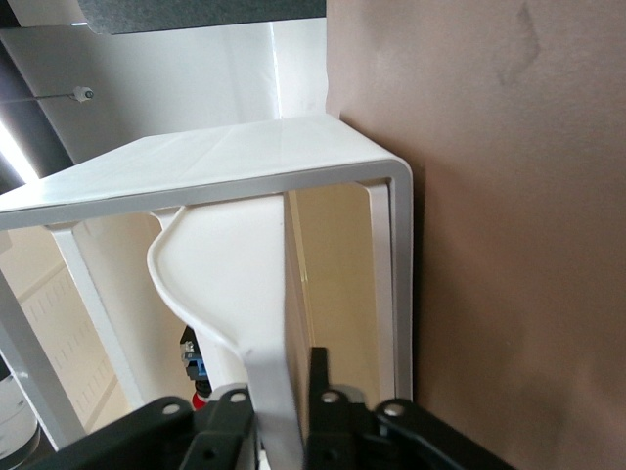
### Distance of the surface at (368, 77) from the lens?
34.9 centimetres

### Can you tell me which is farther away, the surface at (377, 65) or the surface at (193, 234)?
the surface at (377, 65)

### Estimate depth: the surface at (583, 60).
10.4 centimetres

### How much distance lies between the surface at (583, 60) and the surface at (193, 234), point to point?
16.3 centimetres

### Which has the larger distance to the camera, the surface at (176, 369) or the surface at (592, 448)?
the surface at (176, 369)

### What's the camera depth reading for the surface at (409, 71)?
24.3 centimetres

